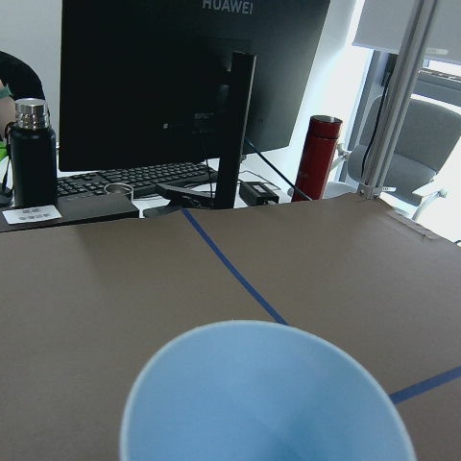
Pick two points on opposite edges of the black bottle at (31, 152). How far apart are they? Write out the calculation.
Real span: about 6.6 cm
Opposite edges: (11, 153), (55, 151)
Span in the image = sqrt((55 - 11)^2 + (153 - 151)^2) = 44 px
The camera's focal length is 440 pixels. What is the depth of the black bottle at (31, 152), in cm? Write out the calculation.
Distance = focal length * real span / span in the image = 440 * 6.6 / 44 = 66.0 cm
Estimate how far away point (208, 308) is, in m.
0.477
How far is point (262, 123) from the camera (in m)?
0.869
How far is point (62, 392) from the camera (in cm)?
35.3
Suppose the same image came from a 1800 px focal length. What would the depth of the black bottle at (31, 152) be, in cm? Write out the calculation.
Distance = focal length * real span / span in the image = 1800 * 6.6 / 44 = 270.0 cm
